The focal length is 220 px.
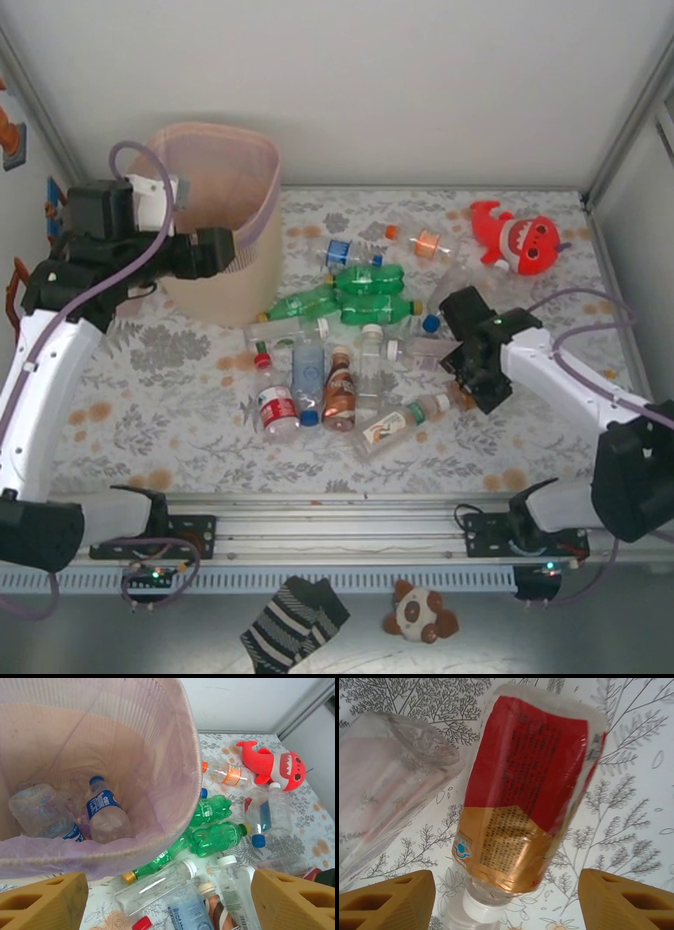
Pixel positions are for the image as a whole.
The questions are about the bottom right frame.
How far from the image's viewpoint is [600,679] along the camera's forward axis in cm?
13.0

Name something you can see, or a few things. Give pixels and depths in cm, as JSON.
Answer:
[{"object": "red-and-gold-labelled bottle", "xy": [521, 791], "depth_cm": 9.3}]

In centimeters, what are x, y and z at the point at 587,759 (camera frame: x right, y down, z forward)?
(3.2, -1.8, 8.7)

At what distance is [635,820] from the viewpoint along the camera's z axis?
151mm

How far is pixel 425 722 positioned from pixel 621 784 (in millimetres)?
138

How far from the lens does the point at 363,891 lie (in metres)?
0.072

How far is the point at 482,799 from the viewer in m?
0.102

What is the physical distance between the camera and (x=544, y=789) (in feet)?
0.300

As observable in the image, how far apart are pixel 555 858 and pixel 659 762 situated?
96 mm

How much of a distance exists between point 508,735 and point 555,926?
165 millimetres

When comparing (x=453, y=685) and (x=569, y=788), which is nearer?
(x=569, y=788)

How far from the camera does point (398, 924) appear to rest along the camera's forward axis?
2.58 inches

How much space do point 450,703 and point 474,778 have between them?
6.8 centimetres

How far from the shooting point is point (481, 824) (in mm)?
105

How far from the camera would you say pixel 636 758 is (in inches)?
5.52

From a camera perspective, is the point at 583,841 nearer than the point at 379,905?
No

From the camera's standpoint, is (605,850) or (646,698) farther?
(605,850)

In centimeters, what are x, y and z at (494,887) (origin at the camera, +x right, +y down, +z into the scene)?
(-0.6, 4.3, 11.3)
